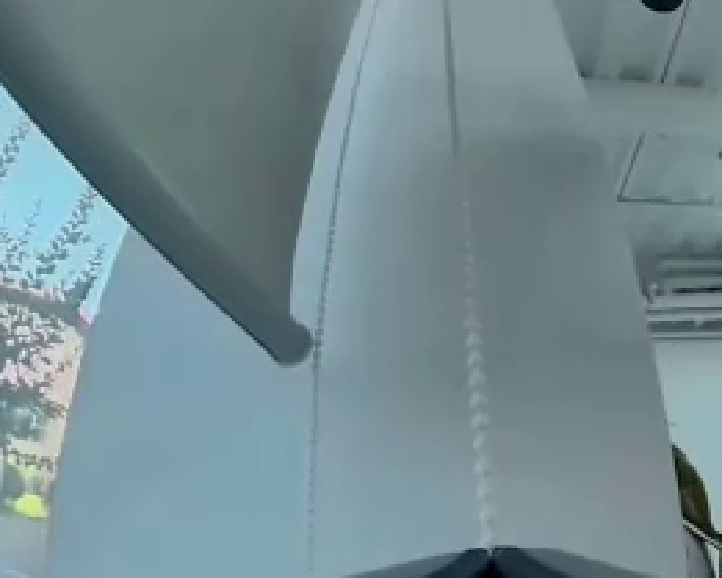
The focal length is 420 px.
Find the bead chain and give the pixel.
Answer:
(479, 416)

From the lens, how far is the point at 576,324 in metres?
0.21

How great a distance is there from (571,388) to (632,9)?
156.5cm

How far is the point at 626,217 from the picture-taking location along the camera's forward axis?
1.94 meters

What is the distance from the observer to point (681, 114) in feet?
4.17

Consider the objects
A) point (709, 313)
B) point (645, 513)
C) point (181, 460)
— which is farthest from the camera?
point (709, 313)

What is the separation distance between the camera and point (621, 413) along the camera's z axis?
177mm

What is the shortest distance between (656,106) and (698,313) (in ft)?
4.74

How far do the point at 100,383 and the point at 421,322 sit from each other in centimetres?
21.5

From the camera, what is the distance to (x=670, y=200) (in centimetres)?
176.7

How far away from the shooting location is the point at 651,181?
1699 millimetres

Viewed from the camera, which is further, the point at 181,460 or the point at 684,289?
the point at 684,289

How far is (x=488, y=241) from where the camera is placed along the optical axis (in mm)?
246

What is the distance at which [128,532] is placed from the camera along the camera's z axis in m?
0.22

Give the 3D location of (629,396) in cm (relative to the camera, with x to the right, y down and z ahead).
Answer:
(13.6, 5.4, 18.0)

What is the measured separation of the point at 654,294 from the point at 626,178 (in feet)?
2.50

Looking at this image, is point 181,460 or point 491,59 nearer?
point 181,460

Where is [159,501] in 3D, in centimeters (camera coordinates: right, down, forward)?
(-12.1, 11.6, 22.0)
